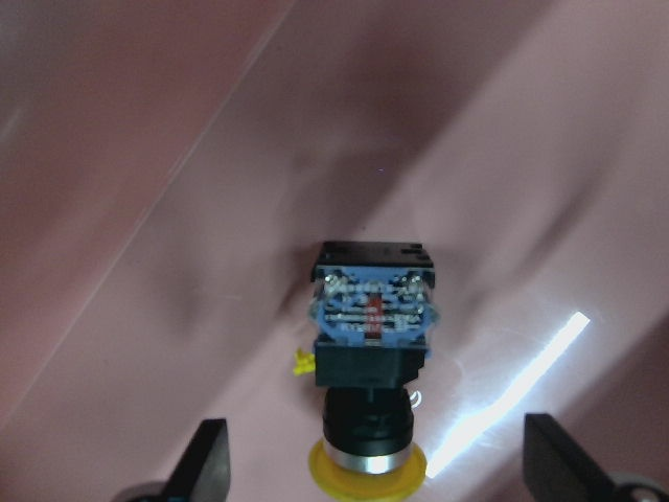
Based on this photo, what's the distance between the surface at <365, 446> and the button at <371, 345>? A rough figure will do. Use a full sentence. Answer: A straight line from the surface at <365, 446> to the button at <371, 345> would be 0.03 m long.
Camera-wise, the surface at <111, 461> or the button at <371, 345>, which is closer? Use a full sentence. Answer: For the surface at <111, 461> versus the button at <371, 345>, closer to the camera is the button at <371, 345>.
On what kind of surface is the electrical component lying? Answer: The component is lying on a smooth, pinkish, reflective surface.
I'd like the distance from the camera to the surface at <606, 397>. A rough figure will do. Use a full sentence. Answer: The surface at <606, 397> is at a depth of 0.17 m.
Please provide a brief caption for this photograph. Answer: A black and blue electrical switch component with a yellow end rests on a glossy pinkish surface.
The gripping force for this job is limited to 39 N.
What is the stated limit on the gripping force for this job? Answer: The gripping force is limited to 39 N.
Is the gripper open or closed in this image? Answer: The gripper is open.
